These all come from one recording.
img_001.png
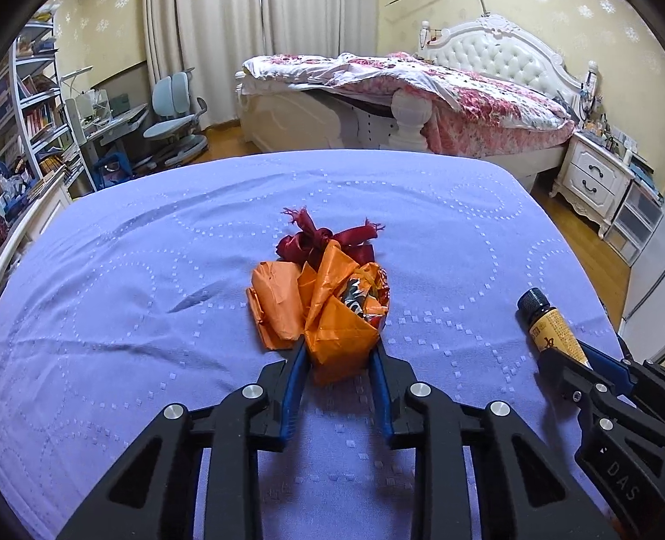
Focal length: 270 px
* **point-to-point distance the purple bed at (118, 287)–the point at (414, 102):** 23 inches
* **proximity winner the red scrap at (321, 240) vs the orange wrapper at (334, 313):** the orange wrapper
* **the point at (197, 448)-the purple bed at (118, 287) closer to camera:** the point at (197, 448)
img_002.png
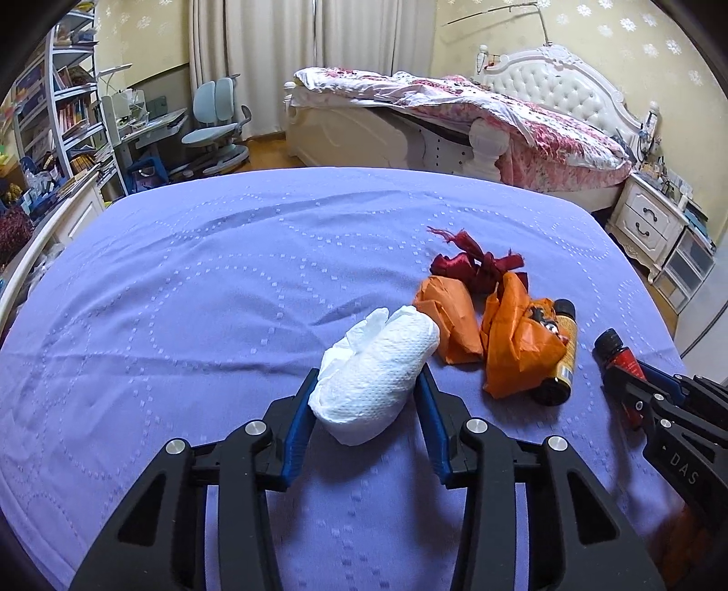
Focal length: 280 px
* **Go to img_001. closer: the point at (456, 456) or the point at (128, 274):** the point at (456, 456)
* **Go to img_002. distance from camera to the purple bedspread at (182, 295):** 7 inches
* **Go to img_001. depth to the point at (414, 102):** 18 inches
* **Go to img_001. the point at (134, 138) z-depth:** 68 inches
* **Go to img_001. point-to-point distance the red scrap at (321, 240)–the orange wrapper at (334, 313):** 2 inches
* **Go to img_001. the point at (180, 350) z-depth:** 5 inches
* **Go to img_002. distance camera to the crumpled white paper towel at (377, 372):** 4 inches
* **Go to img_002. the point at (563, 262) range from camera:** 8 inches
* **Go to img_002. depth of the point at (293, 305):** 7 inches
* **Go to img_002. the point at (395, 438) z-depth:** 5 inches
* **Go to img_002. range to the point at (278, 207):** 10 inches
